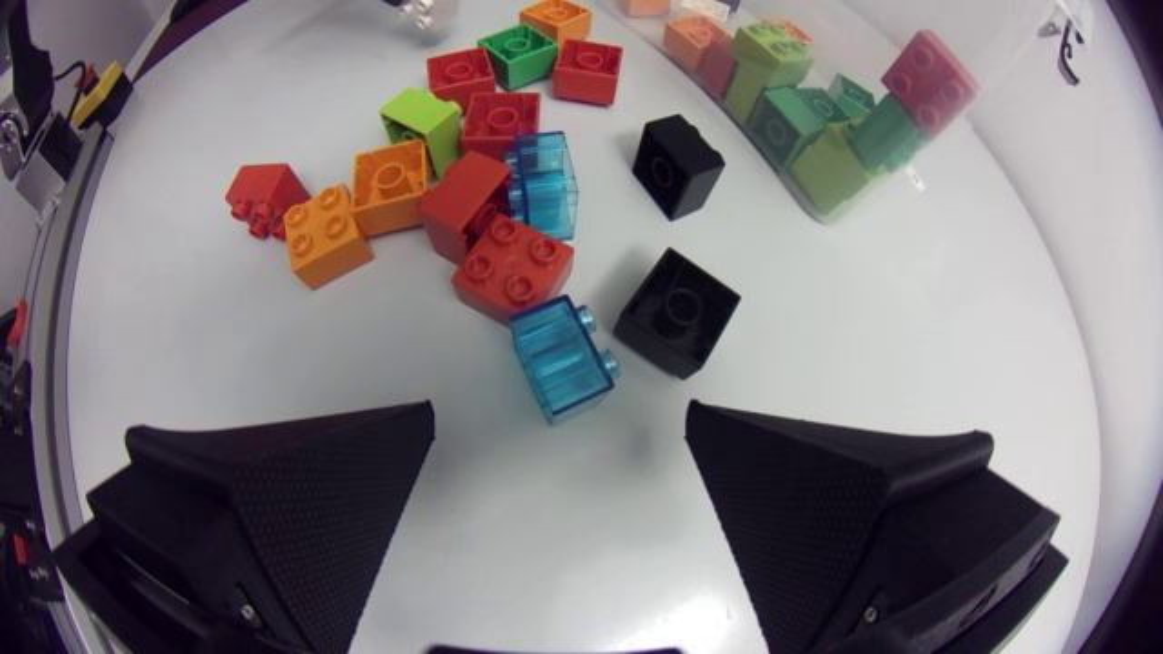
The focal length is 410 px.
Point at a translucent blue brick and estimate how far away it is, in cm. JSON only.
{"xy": [571, 373], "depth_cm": 11.5}
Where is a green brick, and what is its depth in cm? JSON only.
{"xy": [522, 51], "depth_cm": 18.6}
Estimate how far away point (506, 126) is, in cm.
16.1
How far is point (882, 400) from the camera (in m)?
0.145
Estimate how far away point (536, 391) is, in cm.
11.4
